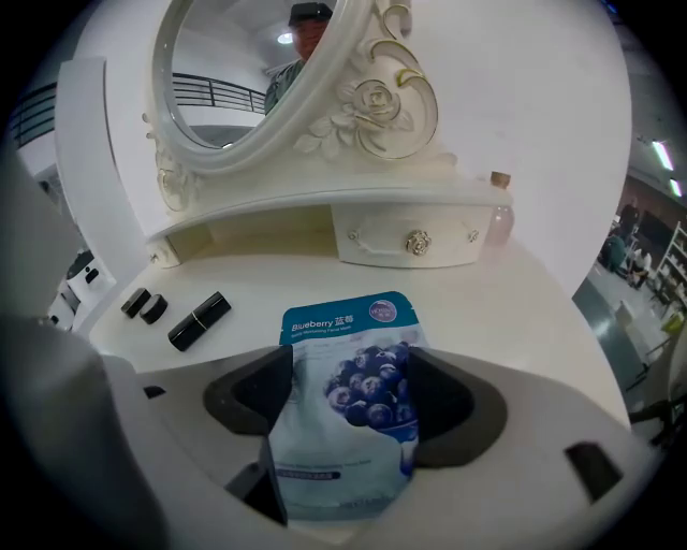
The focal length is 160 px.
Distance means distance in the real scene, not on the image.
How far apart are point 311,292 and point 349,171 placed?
19.1 cm

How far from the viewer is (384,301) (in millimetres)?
138

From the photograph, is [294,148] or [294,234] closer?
[294,148]

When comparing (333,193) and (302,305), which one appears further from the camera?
(302,305)

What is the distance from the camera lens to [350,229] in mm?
168

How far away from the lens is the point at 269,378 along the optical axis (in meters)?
0.064

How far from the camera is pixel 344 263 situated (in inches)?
8.03

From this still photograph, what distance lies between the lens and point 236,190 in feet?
0.895

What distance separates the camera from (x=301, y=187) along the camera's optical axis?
0.254 meters

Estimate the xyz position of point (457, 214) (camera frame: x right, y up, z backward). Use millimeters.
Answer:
(107, 55, -132)

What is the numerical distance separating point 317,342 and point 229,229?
0.355 metres

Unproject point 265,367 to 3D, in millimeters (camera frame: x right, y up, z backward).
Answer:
(-36, -44, -62)

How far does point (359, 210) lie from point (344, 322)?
0.344 ft

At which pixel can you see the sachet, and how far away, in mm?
[349,322], 126 mm

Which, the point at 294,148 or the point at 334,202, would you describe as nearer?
the point at 334,202

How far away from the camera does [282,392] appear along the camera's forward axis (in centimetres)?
7.1

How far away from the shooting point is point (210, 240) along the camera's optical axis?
34.9 cm
